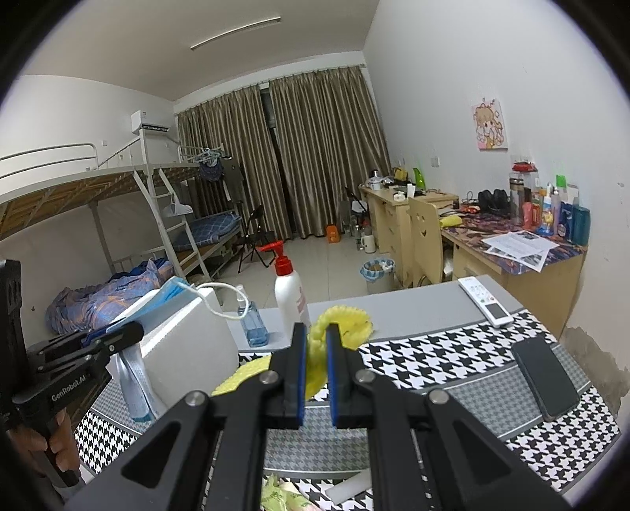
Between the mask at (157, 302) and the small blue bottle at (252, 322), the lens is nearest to the mask.
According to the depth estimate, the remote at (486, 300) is 15.6 in from the camera.
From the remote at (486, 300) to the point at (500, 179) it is 44.8 in.
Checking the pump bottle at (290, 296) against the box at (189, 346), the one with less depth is the box.
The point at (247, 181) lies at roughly 142.4 in from the camera.
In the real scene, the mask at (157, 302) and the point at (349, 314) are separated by 6.2 in, point to point.
